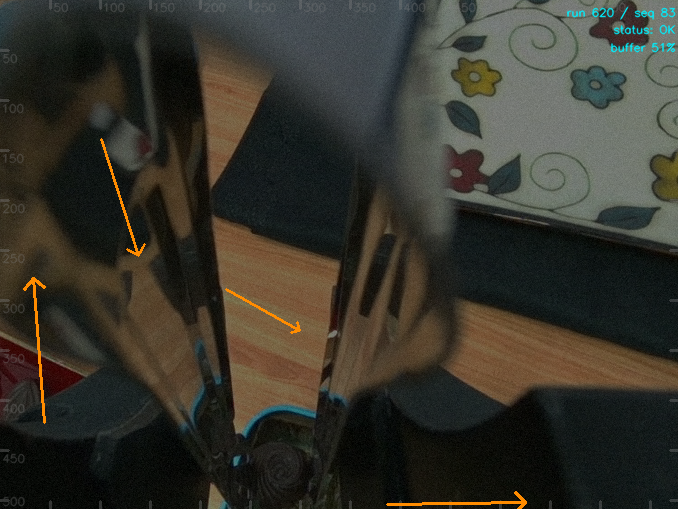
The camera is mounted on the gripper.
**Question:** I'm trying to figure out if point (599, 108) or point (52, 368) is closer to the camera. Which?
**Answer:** Point (52, 368) is closest.

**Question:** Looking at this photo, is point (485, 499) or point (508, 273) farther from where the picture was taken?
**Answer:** That would be point (508, 273).

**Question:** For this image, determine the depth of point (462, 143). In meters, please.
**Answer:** That's 0.388 m.

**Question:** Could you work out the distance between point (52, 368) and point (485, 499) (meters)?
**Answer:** It comes to 0.348 m.

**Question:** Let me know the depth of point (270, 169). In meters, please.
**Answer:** Roughly 0.382 m from the viewpoint.

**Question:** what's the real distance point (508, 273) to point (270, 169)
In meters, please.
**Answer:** Looks like 0.160 m.

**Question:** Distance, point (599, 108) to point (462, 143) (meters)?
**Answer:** Somewhere around 0.096 m.

